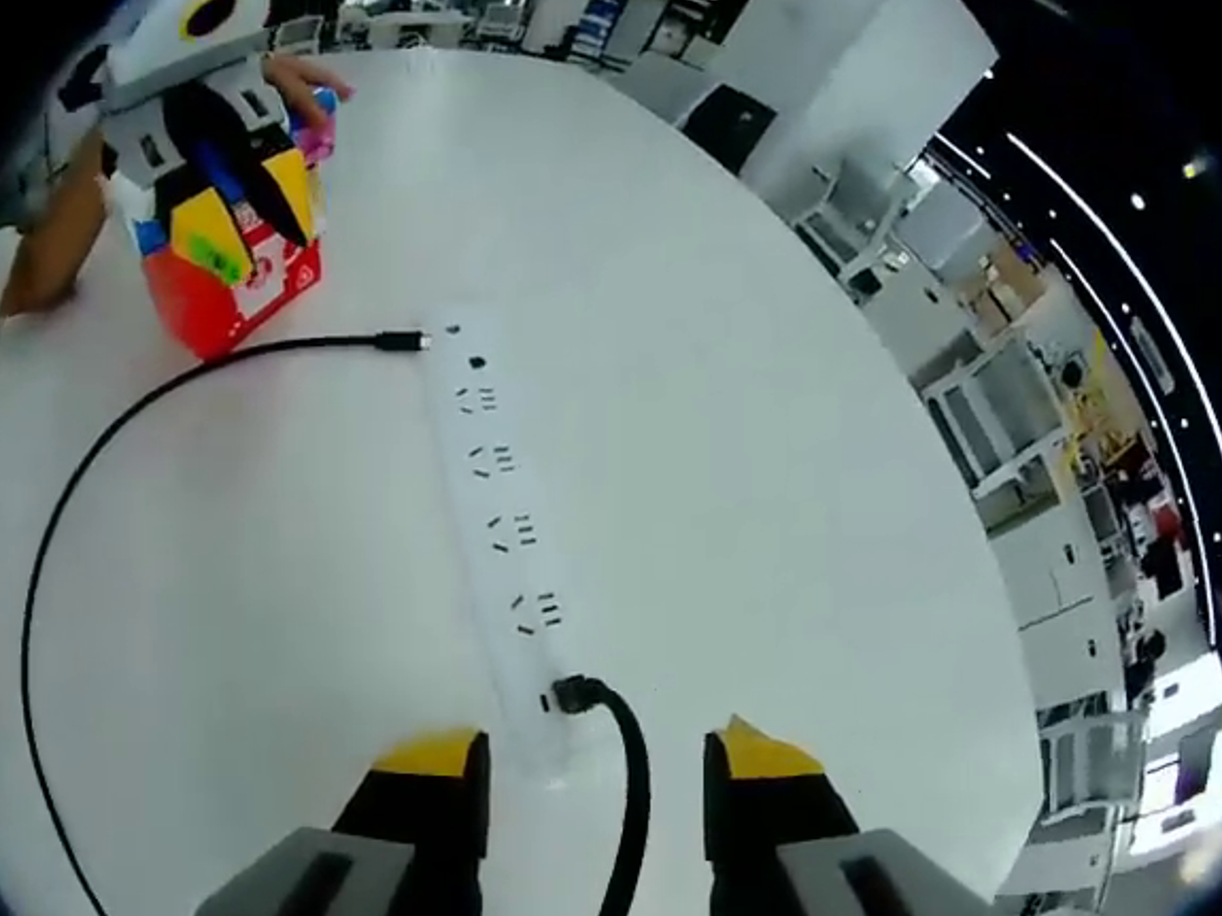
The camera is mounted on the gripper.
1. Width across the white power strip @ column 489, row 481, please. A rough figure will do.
approximately 0.04 meters
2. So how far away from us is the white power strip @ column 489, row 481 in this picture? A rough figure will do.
approximately 0.23 meters
